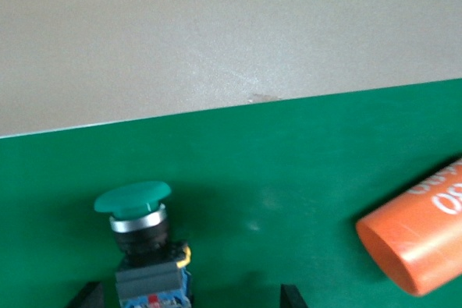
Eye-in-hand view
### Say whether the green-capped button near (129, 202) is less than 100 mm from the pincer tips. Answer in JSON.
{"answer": true}

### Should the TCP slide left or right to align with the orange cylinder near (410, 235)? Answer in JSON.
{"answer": "right"}

